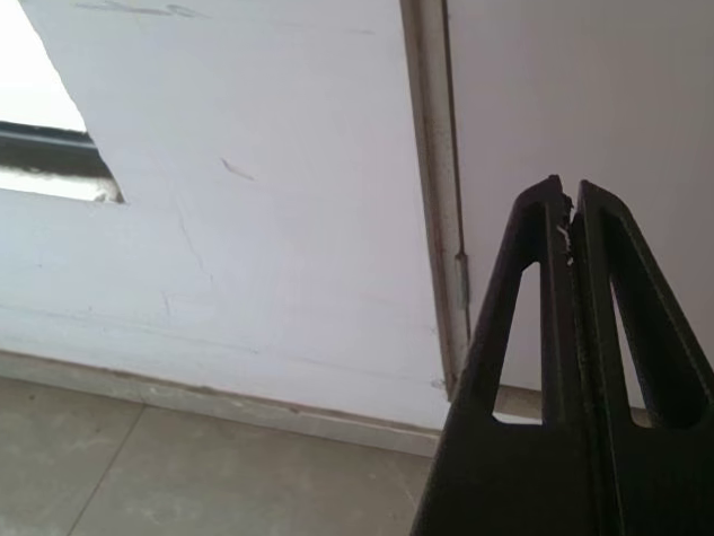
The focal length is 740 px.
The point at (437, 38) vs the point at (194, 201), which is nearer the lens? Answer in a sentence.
Measured from the camera, the closer of the point at (437, 38) and the point at (194, 201) is the point at (437, 38).
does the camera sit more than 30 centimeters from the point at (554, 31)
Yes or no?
Yes.
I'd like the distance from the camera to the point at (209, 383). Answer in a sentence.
The point at (209, 383) has a depth from the camera of 130.9 centimeters.
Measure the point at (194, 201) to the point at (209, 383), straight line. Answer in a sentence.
The distance of the point at (194, 201) from the point at (209, 383) is about 46.0 centimeters.
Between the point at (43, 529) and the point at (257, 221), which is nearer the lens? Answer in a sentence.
Weighing the point at (257, 221) against the point at (43, 529) for camera distance, the nearer is the point at (257, 221).
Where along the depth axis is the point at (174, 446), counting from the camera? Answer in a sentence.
Measured from the camera, the point at (174, 446) is 135.1 centimeters away.
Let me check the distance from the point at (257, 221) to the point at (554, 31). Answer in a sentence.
Taking depth into account, the point at (257, 221) and the point at (554, 31) are 44.7 centimeters apart.
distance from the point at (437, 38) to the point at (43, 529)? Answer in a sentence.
The direct distance between the point at (437, 38) and the point at (43, 529) works out to 104.5 centimeters.
